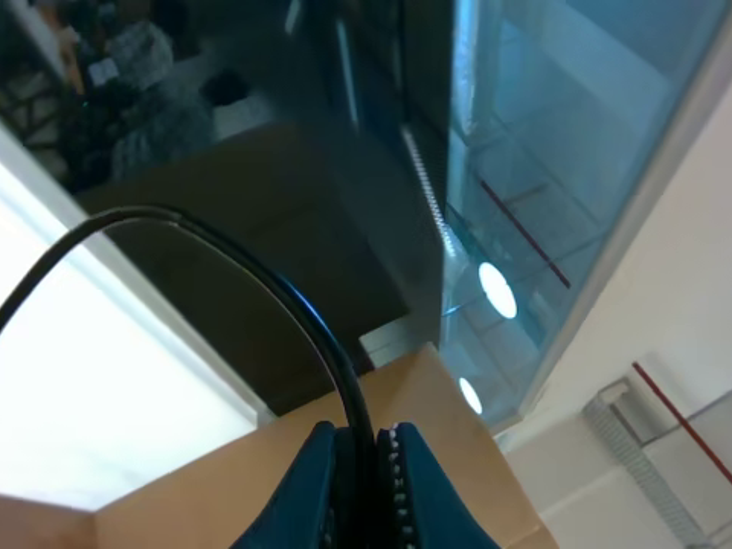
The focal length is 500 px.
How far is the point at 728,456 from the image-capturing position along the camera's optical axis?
216.1 cm

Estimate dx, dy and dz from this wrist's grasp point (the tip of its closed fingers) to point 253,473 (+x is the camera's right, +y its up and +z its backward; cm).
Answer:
(-22.4, -36.5, -89.4)

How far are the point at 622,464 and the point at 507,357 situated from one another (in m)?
1.347

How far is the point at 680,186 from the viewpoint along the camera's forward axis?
731 mm

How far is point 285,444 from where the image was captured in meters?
1.014

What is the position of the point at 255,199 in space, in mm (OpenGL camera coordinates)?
(-183, 125, -822)

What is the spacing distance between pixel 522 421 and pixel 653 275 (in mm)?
963

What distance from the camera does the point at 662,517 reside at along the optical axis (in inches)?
88.47

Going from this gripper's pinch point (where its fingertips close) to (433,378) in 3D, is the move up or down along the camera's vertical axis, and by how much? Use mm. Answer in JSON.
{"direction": "down", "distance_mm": 190}

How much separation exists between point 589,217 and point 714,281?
0.426 meters

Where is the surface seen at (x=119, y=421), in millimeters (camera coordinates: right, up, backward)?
(-382, -228, -764)

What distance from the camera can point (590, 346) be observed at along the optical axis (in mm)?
1246

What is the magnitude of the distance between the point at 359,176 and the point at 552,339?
681 mm

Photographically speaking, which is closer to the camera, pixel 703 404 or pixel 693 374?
pixel 693 374

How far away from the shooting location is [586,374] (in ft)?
4.737

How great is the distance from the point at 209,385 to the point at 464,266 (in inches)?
26.88

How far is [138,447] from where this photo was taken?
2.810 ft

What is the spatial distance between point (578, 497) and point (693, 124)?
2.159m

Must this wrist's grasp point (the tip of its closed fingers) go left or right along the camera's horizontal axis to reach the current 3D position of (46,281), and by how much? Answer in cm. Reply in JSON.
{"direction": "left", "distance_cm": 32.0}

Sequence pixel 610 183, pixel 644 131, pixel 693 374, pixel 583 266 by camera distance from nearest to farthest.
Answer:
pixel 644 131 → pixel 610 183 → pixel 583 266 → pixel 693 374

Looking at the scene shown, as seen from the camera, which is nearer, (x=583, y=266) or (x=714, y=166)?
(x=714, y=166)

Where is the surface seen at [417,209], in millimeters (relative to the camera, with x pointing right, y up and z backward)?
(107, 136, -1044)

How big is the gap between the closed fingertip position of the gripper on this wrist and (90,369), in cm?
65.0

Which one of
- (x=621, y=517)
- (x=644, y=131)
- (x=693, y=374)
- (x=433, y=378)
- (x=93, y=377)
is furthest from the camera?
(x=621, y=517)

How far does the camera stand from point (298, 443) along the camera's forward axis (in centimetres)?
101.7

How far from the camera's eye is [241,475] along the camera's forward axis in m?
0.989

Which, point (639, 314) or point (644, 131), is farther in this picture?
point (639, 314)
